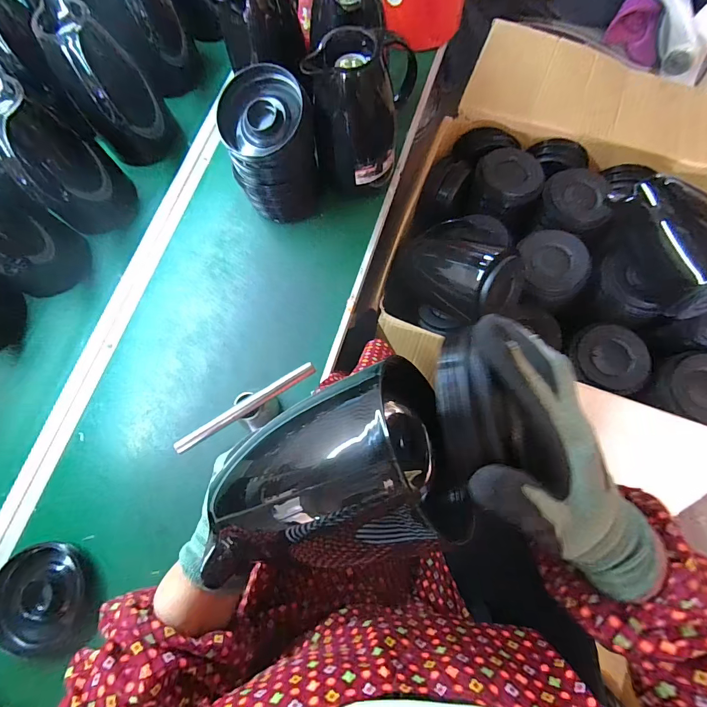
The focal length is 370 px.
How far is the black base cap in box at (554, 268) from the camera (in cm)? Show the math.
Edge pixels: (553, 229), (553, 306)
Physical size ≈ 13.0 cm
Apparent size = 306 - 229 = 77 px
Depth = focal length * physical size / apparent size = 370 * 13.0 / 77 = 62.5 cm
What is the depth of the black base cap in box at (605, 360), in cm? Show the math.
Edge pixels: (569, 357), (651, 357)
Physical size ≈ 13.5 cm
Apparent size = 651 - 569 = 82 px
Depth = focal length * physical size / apparent size = 370 * 13.5 / 82 = 60.9 cm
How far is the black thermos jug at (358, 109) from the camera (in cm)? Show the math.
Edge pixels: (352, 26), (352, 193)
Physical size ≈ 24.5 cm
Apparent size = 193 - 26 = 167 px
Depth = focal length * physical size / apparent size = 370 * 24.5 / 167 = 54.3 cm
